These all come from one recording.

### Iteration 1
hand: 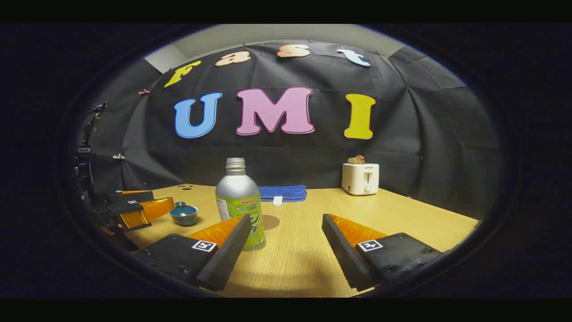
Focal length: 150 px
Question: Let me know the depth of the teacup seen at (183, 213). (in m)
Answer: 0.255 m

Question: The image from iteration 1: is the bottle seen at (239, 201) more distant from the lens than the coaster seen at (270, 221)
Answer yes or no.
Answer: no


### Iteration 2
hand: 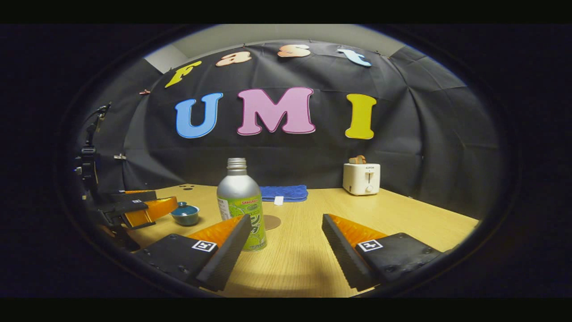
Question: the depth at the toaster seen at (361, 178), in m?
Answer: 0.496 m


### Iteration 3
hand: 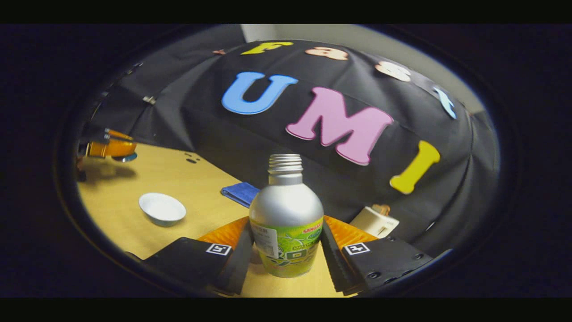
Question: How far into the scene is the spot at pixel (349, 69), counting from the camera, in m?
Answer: 0.473 m

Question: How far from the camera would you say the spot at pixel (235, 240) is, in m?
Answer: 0.091 m

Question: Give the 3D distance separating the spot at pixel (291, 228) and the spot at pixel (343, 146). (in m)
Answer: 0.491 m

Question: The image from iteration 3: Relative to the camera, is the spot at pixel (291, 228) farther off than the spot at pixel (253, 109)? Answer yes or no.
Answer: no


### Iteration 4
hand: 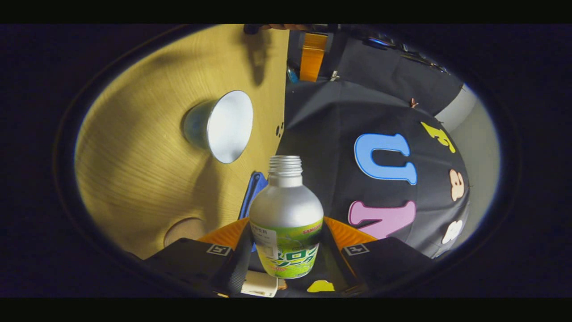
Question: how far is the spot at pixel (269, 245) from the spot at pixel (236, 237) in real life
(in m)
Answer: 0.029 m


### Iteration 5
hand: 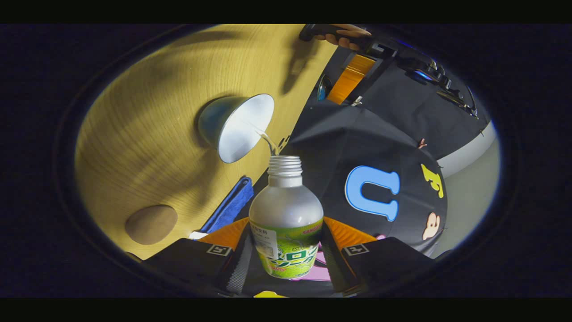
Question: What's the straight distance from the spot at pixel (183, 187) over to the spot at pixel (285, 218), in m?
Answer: 0.136 m

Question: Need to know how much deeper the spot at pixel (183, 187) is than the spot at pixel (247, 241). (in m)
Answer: 0.045 m

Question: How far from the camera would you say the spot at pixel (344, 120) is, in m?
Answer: 0.600 m


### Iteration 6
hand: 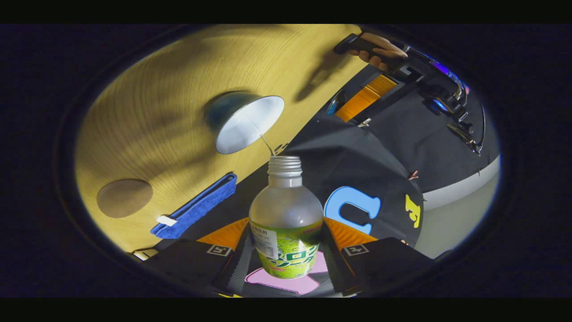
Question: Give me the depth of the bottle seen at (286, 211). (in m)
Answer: 0.097 m

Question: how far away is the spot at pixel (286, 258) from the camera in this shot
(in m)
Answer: 0.100 m

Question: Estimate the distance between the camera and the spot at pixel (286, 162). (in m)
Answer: 0.108 m

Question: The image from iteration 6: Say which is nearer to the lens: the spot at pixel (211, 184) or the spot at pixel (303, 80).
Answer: the spot at pixel (303, 80)

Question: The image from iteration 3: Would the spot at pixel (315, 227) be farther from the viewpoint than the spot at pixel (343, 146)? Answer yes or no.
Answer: no

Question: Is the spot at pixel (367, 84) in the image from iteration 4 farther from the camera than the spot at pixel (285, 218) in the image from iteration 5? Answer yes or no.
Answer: yes

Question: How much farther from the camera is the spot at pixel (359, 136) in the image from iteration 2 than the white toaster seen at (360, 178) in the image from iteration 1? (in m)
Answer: 0.115 m

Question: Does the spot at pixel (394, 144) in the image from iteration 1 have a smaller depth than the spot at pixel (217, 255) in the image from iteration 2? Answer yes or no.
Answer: no

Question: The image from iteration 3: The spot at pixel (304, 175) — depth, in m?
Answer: 0.575 m

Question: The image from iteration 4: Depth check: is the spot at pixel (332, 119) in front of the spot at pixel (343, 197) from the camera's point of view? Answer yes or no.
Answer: no

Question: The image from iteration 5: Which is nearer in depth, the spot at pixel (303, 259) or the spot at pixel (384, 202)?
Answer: the spot at pixel (303, 259)

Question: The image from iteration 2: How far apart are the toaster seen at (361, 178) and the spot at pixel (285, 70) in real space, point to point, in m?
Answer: 0.683 m

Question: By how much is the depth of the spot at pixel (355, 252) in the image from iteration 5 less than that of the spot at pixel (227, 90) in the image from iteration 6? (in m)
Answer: 0.051 m

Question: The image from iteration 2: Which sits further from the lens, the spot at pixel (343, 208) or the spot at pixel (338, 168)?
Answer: the spot at pixel (338, 168)

